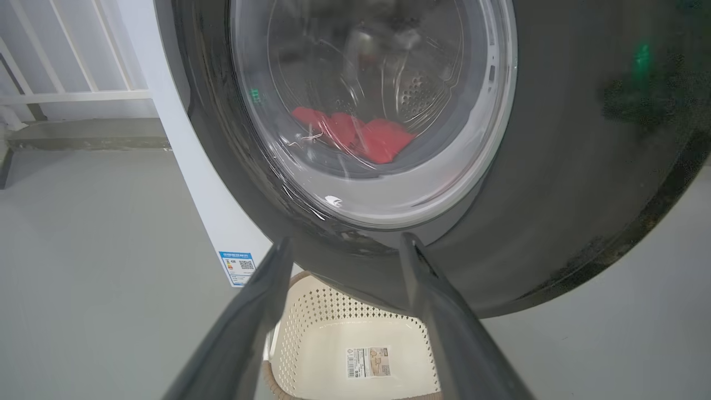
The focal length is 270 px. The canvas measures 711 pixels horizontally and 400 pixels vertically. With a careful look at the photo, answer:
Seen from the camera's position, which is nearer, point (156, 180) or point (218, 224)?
point (218, 224)

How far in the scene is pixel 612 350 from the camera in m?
0.470

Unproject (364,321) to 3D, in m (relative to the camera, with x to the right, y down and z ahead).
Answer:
(0.021, 0.254, 0.539)

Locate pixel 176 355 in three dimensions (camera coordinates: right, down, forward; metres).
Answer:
(-0.326, 0.300, 0.488)

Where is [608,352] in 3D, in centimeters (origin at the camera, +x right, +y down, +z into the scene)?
(46.6, 29.1, 46.9)

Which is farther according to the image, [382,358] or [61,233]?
[61,233]

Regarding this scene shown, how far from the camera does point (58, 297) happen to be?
584 mm

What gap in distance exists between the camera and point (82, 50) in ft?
3.048

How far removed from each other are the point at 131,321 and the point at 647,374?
978 millimetres

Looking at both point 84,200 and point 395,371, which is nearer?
point 395,371

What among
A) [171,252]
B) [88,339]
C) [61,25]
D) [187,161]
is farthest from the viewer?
[61,25]

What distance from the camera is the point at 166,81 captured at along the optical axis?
0.333 metres

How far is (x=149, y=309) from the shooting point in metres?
0.565

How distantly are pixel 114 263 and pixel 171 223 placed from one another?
0.166 metres

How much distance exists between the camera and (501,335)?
1.663 ft

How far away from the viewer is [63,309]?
1.839ft

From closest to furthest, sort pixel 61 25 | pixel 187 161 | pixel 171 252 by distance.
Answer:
pixel 187 161 → pixel 171 252 → pixel 61 25

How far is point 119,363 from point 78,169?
941mm

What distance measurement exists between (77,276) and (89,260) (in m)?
0.052

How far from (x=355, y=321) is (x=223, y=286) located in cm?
31.1

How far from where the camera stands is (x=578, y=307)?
1.778ft

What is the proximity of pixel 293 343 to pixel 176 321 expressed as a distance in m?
0.266

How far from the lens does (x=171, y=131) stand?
1.230 ft
